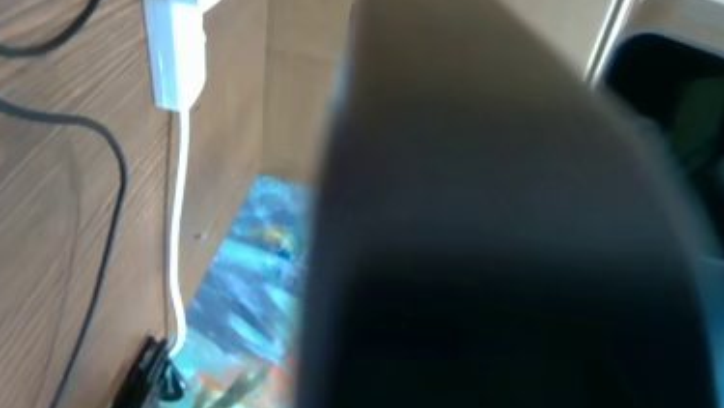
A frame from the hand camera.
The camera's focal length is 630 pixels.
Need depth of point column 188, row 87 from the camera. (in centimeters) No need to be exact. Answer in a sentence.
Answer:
Measured from the camera, point column 188, row 87 is 52 centimeters away.
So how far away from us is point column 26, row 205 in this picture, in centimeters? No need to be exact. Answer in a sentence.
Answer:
The camera is separated from point column 26, row 205 by 37 centimeters.
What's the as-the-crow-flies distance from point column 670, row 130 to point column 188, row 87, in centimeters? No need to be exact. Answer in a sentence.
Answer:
Point column 670, row 130 and point column 188, row 87 are 45 centimeters apart.
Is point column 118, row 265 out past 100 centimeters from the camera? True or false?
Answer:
False
